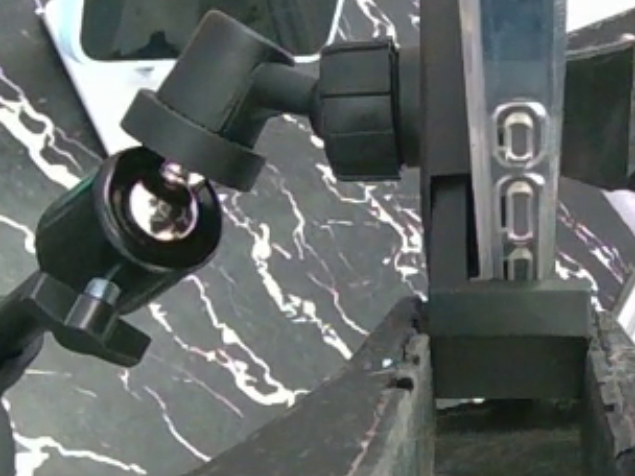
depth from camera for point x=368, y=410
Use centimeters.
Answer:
9.9
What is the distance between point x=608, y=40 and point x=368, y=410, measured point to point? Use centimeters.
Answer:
12.1
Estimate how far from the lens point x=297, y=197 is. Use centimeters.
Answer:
52.6
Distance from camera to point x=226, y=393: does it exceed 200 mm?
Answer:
yes
